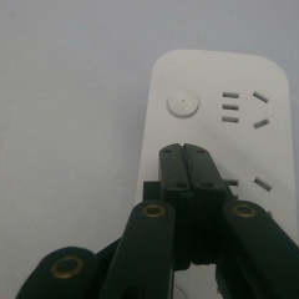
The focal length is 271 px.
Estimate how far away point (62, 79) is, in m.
0.16
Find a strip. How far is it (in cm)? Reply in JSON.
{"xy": [218, 80], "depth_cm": 12.7}
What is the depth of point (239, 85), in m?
0.13
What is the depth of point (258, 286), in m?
0.05
